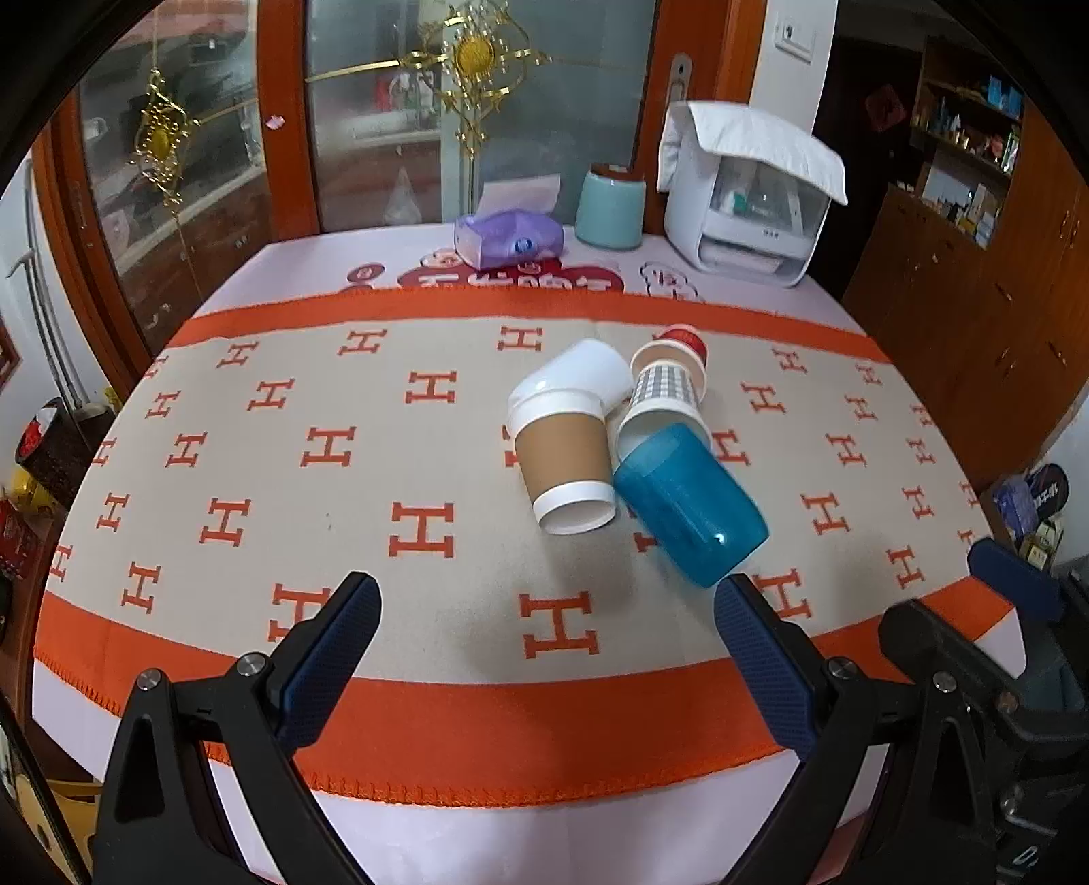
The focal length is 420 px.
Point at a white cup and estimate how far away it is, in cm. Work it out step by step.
Position in the image: (591, 367)
Edge pixels: (529, 374), (632, 377)
Size in the image = sqrt((632 - 529)**2 + (377 - 374)**2) = 103 px
Physical size ~ 8.5 cm
Depth = focal length * physical size / size in the image = 420 * 8.5 / 103 = 34.7 cm
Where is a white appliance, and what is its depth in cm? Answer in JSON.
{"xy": [750, 182], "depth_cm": 48.8}
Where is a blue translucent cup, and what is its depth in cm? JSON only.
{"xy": [701, 517], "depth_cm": 25.0}
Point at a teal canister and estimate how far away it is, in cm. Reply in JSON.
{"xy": [614, 195], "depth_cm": 54.1}
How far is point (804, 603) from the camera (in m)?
0.263
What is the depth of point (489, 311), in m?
0.462
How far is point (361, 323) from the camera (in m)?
0.436
